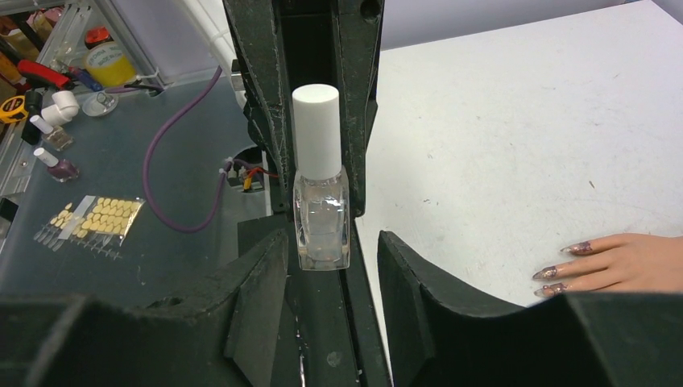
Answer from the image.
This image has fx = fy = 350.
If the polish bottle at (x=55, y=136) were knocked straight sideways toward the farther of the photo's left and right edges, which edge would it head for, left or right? right
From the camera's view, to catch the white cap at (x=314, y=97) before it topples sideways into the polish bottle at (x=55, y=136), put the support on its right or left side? left
